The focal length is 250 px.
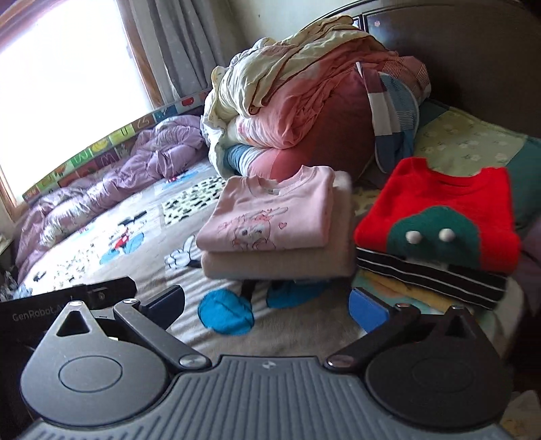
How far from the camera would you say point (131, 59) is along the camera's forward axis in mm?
1328

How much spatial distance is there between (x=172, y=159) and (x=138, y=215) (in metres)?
0.467

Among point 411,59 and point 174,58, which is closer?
point 411,59

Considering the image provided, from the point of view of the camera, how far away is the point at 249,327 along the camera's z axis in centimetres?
32.1

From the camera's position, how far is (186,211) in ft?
2.521

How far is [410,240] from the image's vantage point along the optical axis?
196mm

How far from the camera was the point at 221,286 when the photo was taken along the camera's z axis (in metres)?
0.416

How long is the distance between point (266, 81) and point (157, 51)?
4.549 ft

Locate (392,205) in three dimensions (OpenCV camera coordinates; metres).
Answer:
(0.133, -0.024, 0.242)

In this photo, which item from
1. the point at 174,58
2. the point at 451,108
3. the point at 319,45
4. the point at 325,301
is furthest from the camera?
the point at 174,58

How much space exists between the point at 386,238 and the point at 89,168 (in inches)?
72.74

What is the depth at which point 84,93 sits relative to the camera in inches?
49.44

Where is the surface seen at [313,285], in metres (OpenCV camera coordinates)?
(0.065, 0.080, 0.346)

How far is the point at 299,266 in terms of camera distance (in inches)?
12.56

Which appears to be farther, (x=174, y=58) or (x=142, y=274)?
(x=174, y=58)

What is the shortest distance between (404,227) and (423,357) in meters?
0.180

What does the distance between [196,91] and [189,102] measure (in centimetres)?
9.8

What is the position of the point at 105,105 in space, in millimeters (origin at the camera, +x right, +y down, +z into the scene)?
(-1166, -885, 1373)

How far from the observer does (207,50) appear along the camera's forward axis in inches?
55.22

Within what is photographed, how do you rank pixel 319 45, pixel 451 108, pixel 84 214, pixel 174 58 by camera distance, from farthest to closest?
pixel 174 58
pixel 84 214
pixel 319 45
pixel 451 108

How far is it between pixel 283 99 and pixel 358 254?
0.395 meters

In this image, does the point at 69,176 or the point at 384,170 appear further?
the point at 69,176

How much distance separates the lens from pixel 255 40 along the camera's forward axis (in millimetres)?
1394
